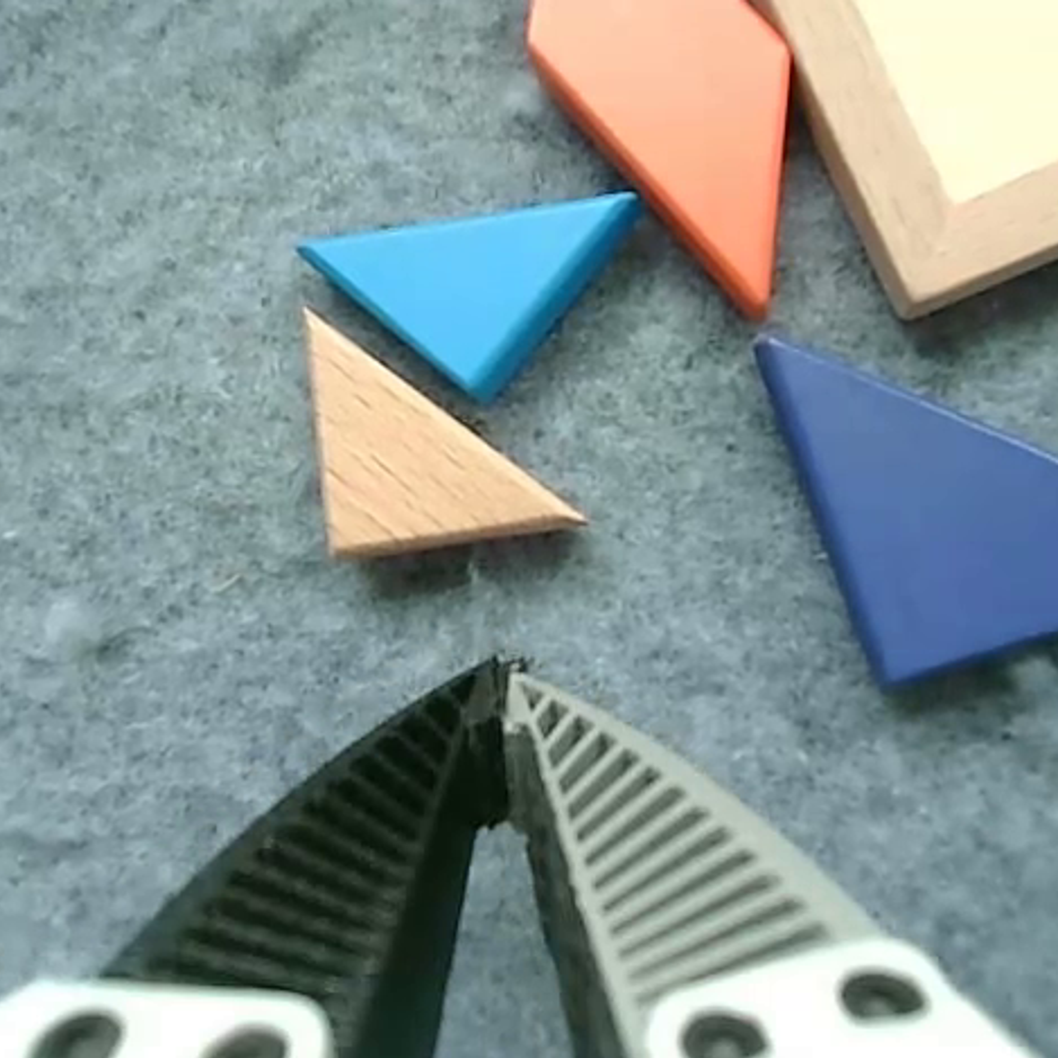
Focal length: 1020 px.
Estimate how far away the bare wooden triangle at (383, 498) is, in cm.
13.3
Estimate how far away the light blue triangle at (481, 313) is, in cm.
13.7
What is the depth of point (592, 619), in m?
0.14
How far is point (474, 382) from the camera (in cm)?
13.4
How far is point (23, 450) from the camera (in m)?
0.15
